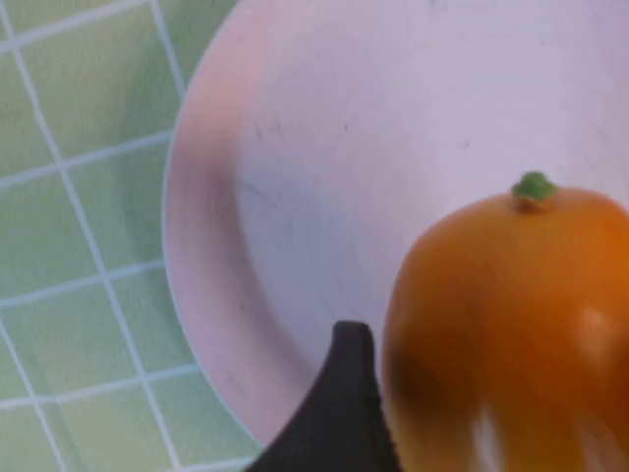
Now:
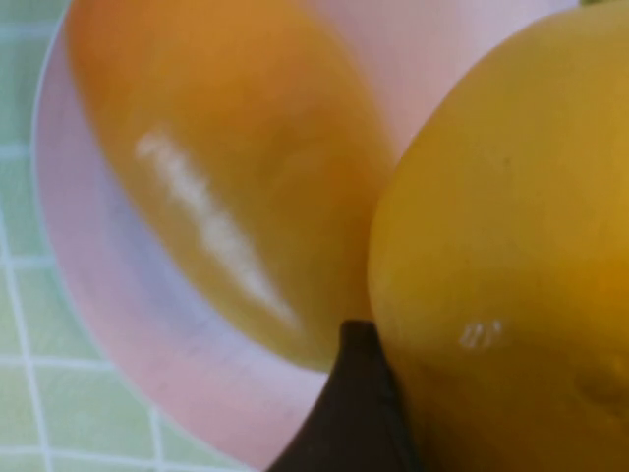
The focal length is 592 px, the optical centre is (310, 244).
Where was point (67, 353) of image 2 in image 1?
[212, 454]
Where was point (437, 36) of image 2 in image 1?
[504, 83]
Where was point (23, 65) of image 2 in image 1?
[117, 201]
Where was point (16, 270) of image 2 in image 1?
[148, 389]
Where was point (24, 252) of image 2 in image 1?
[152, 370]
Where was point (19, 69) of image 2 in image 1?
[114, 205]
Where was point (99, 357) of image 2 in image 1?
[244, 451]
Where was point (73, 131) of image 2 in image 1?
[185, 251]
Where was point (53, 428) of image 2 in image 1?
out of view
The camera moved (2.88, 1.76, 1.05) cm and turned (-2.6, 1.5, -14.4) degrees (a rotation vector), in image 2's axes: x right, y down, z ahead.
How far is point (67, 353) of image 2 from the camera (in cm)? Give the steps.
Match in image 1: (212, 454)
Lens distortion: small
With the camera's turn undone = (212, 454) rotated by (2.6, -1.5, 14.4) degrees = (152, 393)
Parallax in x = 152 - 67 = 85 px
Pixels from centre = 152 - 310 = -158 px
Depth = (focal length * move right - pixels from centre * move ahead) / parallax = (592 * 2.88 - (-158) * 1.05) / 85 = (1704.96 - (-165.9)) / 85 = 1870.86 / 85 = 22.0 cm
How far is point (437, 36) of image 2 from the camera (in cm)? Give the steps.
Match in image 1: (504, 83)
Lens distortion: small
With the camera's turn undone = (504, 83) rotated by (2.6, -1.5, 14.4) degrees = (526, 108)
Parallax in x = 526 - 437 = 89 px
Pixels from centre = 526 - 310 = 216 px
Depth = (focal length * move right - pixels from centre * move ahead) / parallax = (592 * 2.88 - 216 * 1.05) / 89 = (1704.96 - 226.8) / 89 = 1478.16 / 89 = 16.6 cm
